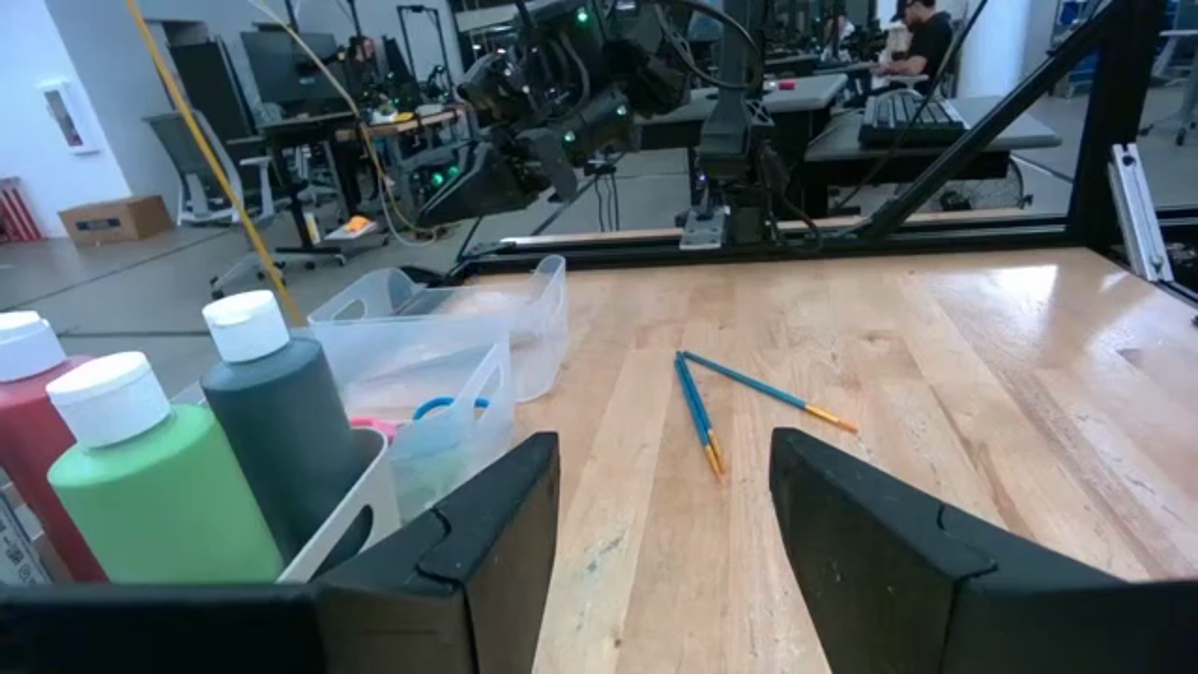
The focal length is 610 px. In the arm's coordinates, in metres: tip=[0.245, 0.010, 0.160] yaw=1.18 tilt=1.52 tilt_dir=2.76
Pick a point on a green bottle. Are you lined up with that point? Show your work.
Green bottle: pixel (146, 480)
Going straight down, the gripper lands: below the image
Gap right in the image ≈ -0.162 m
Gap up in the image ≈ 0.066 m
Image right, in the arm's axes = (cos(yaw), sin(yaw)) = (cos(1.18), sin(1.18)) = (0.381, 0.925)
Image up, in the arm's axes = (-sin(yaw), cos(yaw)) = (-0.925, 0.381)
Move = gap right × image right + gap up × image up = -0.162 × (0.381, 0.925) + 0.066 × (-0.925, 0.381) = (-0.123, -0.125) m
Goal = tip + move = (0.245, 0.010) + (-0.123, -0.125) = (0.122, -0.115) m
Distance to move = √((-0.123)² + (-0.125)²) = 0.175 m
Lined up (within 0.02 m)? 0.175 ≥ 0.02, so no
